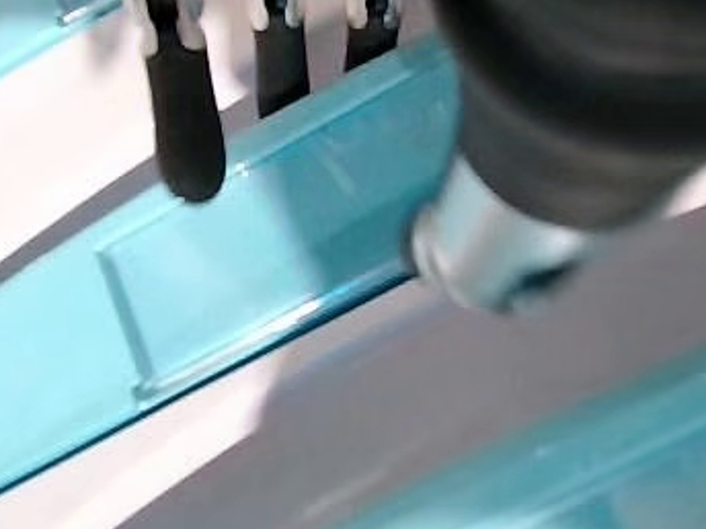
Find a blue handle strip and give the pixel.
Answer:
(290, 230)

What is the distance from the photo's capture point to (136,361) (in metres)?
0.159

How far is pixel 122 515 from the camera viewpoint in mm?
153

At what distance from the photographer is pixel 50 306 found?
170 mm

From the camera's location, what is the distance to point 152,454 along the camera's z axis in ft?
0.506

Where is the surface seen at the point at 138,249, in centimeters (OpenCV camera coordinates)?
(-5.7, -0.4, 16.5)

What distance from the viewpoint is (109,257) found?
6.59 inches

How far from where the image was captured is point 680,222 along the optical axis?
0.450 feet

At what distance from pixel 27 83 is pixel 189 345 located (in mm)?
142

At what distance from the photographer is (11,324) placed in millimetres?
173

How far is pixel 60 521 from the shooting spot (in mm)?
157

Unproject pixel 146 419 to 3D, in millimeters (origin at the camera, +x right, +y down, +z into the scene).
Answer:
(-51, 38, 156)
